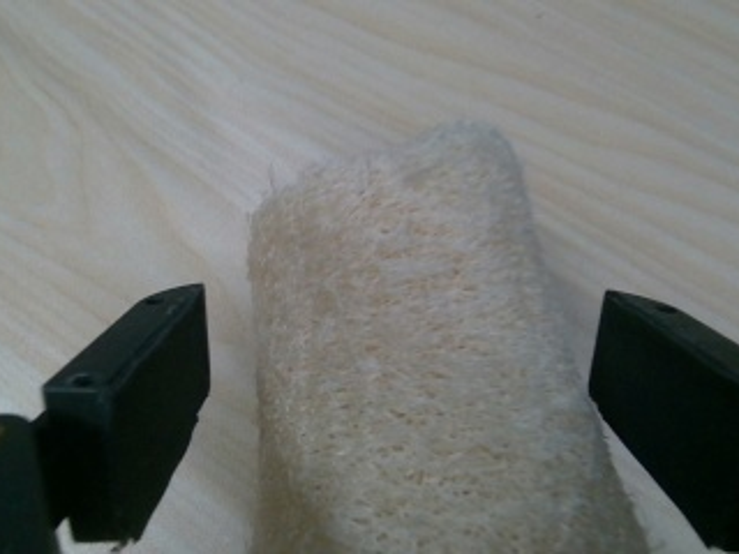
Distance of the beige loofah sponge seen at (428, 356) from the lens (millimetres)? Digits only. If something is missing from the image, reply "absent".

72

